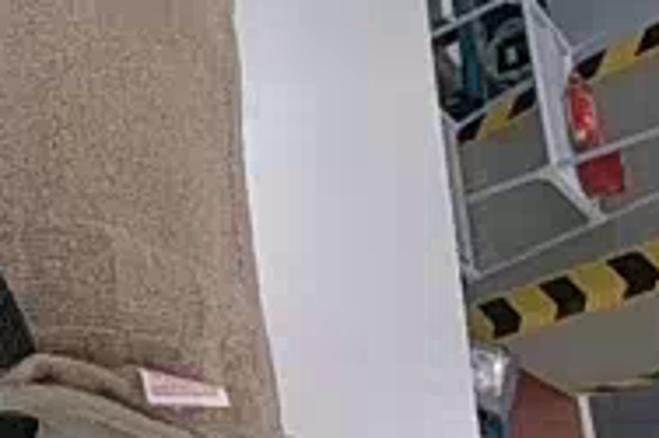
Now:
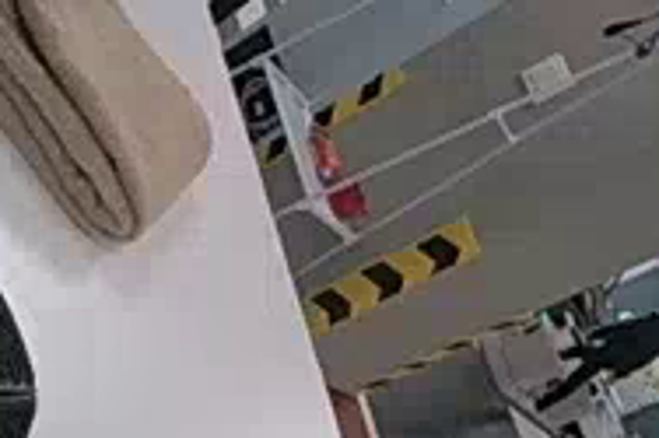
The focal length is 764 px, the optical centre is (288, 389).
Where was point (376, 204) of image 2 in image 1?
[641, 179]
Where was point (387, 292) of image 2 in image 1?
[636, 288]
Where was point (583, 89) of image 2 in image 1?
out of view
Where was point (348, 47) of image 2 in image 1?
out of view
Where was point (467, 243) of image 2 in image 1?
out of view
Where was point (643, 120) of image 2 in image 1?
out of view
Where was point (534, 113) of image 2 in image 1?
out of view
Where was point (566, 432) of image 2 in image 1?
out of view
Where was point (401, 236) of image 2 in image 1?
out of view
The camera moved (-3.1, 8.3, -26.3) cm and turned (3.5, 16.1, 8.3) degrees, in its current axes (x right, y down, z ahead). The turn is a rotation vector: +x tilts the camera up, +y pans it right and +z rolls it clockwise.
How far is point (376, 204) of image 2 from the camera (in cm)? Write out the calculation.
Match in image 1: (641, 179)
Lens distortion: small
With the camera's turn undone = (641, 179) rotated by (-3.5, -16.1, -8.3) degrees = (375, 213)
Shift in y = 213 - 204 = 9 px, too small to triangulate
Depth by eye ≈ 241.9 cm
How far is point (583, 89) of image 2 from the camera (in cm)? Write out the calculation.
Match in image 1: out of view, so can't triangulate
Depth by eye ≈ 216.1 cm
